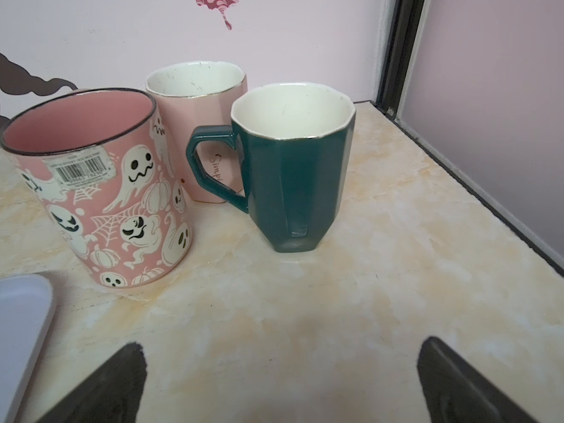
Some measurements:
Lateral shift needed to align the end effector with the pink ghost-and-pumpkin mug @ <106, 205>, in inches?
My estimate is 4 in to the left.
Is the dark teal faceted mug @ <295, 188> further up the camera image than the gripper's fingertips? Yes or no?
Yes.
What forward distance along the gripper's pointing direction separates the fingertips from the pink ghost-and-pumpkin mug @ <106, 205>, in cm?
9 cm from the fingertips.
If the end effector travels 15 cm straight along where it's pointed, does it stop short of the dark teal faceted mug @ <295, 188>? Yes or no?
No.
